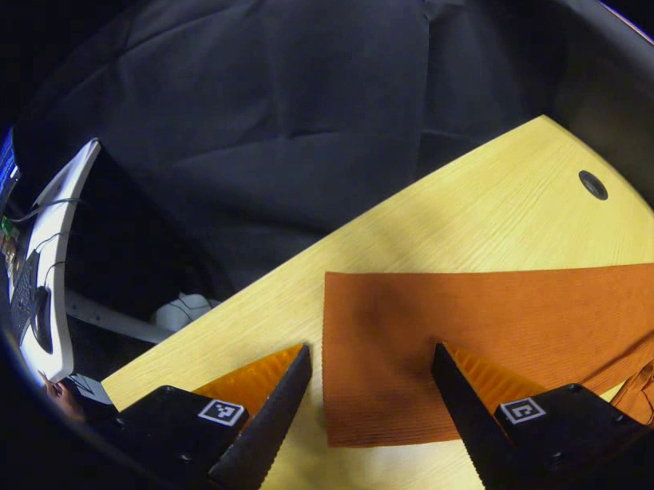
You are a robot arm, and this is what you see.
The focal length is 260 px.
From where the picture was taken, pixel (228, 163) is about 19 in away.
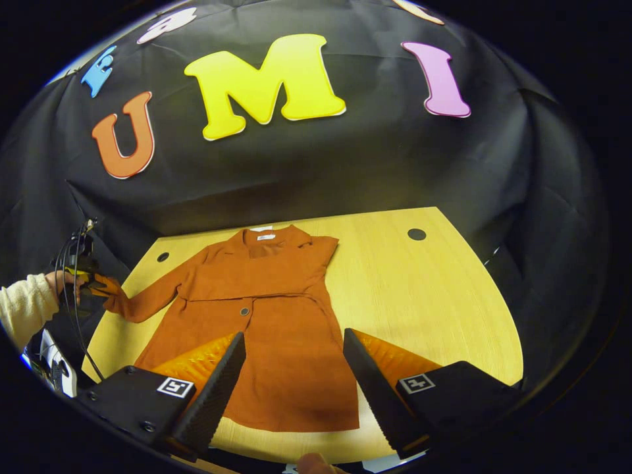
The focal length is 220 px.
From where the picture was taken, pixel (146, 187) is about 19 in away.
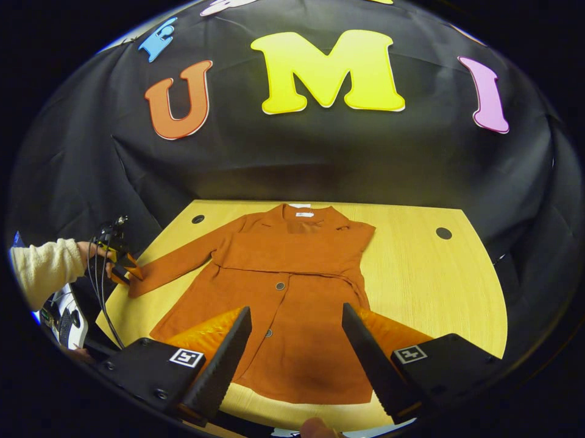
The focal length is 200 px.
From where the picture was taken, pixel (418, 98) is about 12 in away.
